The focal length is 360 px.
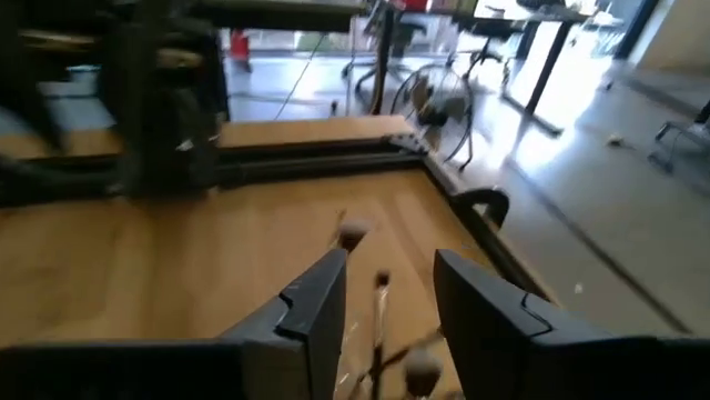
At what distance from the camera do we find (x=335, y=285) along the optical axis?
82 millimetres

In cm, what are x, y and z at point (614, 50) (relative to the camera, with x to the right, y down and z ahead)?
(291.0, -173.4, 414.3)

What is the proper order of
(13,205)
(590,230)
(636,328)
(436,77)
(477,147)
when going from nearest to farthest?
(13,205) → (636,328) → (590,230) → (436,77) → (477,147)

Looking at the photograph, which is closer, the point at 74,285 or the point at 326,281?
the point at 326,281

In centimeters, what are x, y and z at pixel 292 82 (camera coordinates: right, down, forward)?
(-55.0, -92.3, 283.2)

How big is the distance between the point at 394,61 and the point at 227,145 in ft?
8.776

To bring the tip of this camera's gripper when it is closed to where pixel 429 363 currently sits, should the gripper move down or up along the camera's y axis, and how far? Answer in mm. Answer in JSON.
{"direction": "down", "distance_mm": 69}

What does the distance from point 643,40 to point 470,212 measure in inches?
198.82

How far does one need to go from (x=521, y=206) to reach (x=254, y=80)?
2115mm

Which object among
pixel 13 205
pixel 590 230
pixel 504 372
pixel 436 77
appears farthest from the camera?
pixel 436 77

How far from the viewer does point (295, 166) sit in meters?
0.509

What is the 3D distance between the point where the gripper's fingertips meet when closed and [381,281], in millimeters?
282

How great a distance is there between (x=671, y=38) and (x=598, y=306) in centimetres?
408.5

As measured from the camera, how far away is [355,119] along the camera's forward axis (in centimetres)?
65.4

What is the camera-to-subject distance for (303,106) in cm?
253.4

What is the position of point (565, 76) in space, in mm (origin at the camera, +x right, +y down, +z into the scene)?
(2243, -1375, 3971)

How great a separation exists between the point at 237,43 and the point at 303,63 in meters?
0.564

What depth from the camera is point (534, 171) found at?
2.306 metres

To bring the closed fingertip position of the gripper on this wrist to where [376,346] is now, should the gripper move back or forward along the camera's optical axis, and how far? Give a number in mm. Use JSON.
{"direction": "forward", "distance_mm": 214}

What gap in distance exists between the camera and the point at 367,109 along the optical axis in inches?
102.74

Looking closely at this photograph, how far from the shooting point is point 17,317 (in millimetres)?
306

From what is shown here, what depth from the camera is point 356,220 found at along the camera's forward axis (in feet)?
1.491

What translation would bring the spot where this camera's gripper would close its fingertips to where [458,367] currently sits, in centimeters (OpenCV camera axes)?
(1.3, 2.2, -2.2)

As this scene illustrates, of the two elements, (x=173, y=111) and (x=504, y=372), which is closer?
(x=504, y=372)

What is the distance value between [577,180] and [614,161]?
50.5 cm

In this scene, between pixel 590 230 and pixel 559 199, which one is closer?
pixel 590 230

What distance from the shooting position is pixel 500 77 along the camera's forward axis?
11.673 ft
